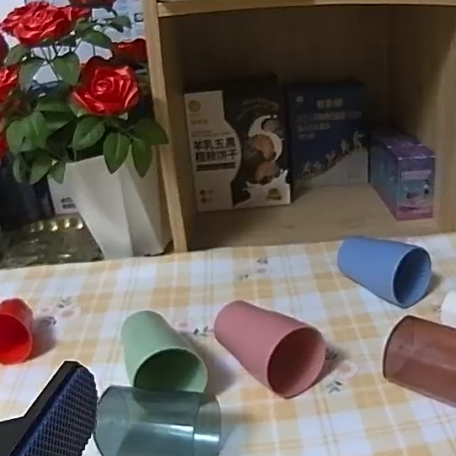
Question: To approach the brown cup at (435, 361) from the side facing the red cup at (8, 330), do I come in from the left or right, in the camera view?
Answer: left

Question: If a reach ended at the brown cup at (435, 361) instead of the red cup at (8, 330), which way must the arm go to fix it, left or right?
Answer: left

Question: If the blue cup at (393, 269) gets towed away from the middle of the image, which side goes first, left or right?
Answer: right

